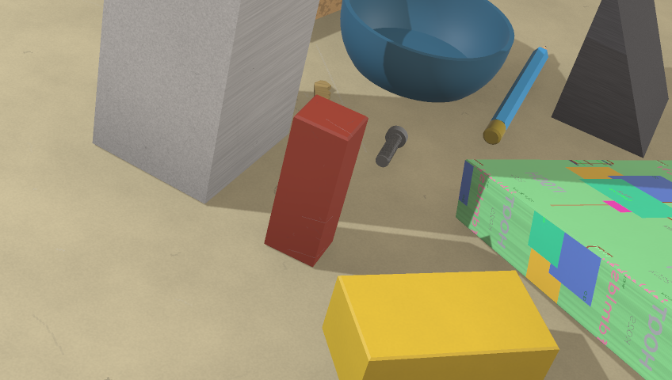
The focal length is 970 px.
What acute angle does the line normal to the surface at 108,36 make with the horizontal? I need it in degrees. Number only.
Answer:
0
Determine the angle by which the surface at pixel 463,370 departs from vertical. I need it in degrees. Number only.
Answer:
0
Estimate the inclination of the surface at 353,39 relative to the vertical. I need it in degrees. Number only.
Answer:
9
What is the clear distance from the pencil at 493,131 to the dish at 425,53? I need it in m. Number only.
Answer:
0.01
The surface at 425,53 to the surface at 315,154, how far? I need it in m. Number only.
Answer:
0.13
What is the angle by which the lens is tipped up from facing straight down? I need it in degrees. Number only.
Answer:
53
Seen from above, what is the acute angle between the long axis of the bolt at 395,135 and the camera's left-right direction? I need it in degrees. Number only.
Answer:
70
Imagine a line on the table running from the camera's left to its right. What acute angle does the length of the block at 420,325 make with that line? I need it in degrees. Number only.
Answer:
15
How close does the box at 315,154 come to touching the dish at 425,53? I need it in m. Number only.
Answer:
0.11
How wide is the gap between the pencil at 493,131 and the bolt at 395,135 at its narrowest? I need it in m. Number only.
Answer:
0.04
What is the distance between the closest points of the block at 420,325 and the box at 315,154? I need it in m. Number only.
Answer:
0.03
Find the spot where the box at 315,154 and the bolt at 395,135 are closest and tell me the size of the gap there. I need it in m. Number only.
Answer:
0.05
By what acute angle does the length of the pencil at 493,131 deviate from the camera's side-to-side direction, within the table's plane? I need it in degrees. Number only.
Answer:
66
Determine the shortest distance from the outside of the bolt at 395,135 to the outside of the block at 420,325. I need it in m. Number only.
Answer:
0.08
